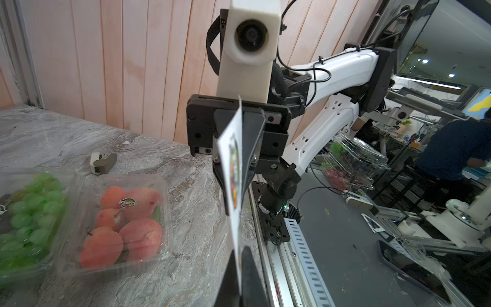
[request] For horizontal centring in the photo, must the stickered apple box at (124, 220) travel left or right?
[reply] right
[request] Compared with the small grey-white gadget, is the stickered apple box at (124, 220) down or up in the picture?
[reply] down
[request] Suppose the gripper slides to the right. Is it moving away from the small grey-white gadget? Reply YES or NO.
[reply] YES
